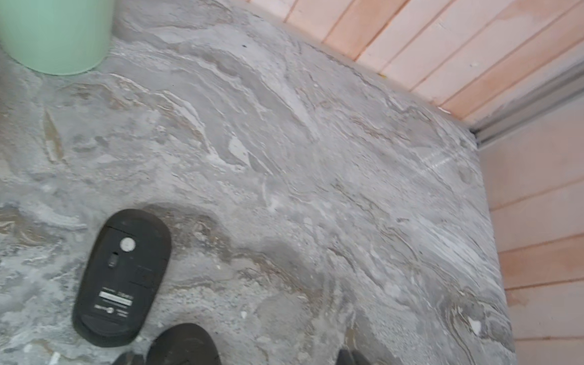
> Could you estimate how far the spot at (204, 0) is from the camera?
Its depth is about 44.3 centimetres.
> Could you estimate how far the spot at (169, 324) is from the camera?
Its depth is about 27.8 centimetres.
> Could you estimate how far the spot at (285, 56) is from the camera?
Its depth is about 48.4 centimetres.
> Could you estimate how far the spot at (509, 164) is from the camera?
Its depth is about 65.5 centimetres.
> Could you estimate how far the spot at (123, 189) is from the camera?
Its depth is about 29.7 centimetres.
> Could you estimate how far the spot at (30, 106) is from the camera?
Its depth is about 27.9 centimetres.
